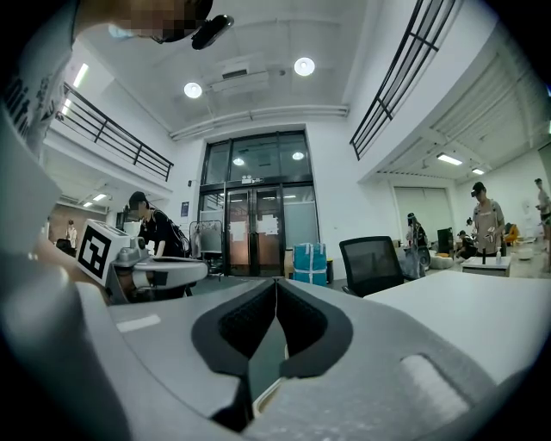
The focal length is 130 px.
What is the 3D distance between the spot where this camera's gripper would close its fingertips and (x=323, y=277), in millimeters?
2226

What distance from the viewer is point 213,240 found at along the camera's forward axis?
3.477 meters

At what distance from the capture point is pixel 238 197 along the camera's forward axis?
367.3 cm

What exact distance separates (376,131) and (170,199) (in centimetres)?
599.5

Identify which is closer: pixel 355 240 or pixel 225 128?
pixel 355 240

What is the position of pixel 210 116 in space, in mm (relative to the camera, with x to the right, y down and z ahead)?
(-2261, -3512, 3709)

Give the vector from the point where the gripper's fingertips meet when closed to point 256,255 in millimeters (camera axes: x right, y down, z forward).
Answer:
(-454, 994, 3255)

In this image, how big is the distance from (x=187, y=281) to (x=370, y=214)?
12.332 feet

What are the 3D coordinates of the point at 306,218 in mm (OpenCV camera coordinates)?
(833, 66, 3384)

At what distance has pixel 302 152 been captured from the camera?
12.323 feet

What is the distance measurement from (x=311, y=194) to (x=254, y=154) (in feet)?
7.173

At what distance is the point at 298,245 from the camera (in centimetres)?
210.1

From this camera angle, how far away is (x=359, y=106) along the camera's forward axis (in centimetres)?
247.9

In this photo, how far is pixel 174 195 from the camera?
367.1 centimetres

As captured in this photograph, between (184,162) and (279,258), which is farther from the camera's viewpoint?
(184,162)

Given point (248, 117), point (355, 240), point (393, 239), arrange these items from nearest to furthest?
point (355, 240)
point (393, 239)
point (248, 117)

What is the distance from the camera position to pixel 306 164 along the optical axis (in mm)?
3671

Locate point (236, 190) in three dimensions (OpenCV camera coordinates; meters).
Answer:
(-1.114, -0.734, 3.712)

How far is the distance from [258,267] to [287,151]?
3.510 m

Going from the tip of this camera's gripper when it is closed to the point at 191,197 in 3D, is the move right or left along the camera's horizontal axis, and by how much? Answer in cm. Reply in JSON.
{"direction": "left", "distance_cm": 249.7}

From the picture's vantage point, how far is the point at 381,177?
296.5 cm

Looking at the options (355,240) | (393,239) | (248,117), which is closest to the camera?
(355,240)

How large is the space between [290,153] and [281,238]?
2.550 meters

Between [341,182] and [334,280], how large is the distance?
2395 mm

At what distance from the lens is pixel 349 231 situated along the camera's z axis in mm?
2896

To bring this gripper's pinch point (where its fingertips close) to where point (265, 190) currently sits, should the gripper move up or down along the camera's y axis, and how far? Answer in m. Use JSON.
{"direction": "up", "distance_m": 0.753}
